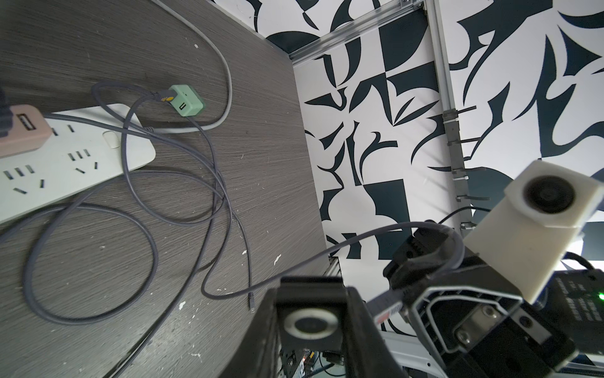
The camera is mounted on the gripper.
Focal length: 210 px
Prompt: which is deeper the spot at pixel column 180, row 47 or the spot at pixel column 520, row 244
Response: The spot at pixel column 180, row 47.

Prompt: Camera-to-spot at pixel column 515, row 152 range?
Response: 56.8 cm.

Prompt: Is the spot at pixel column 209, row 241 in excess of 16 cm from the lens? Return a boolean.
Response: True

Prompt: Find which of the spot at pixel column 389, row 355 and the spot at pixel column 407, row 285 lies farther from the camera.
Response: The spot at pixel column 407, row 285.

